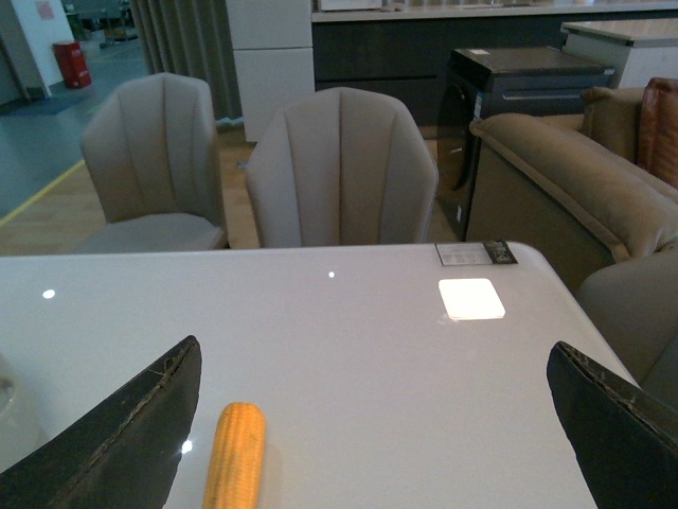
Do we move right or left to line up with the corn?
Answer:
left
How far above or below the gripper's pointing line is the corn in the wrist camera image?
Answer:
down 281 millimeters
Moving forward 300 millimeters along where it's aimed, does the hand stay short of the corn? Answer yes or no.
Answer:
no
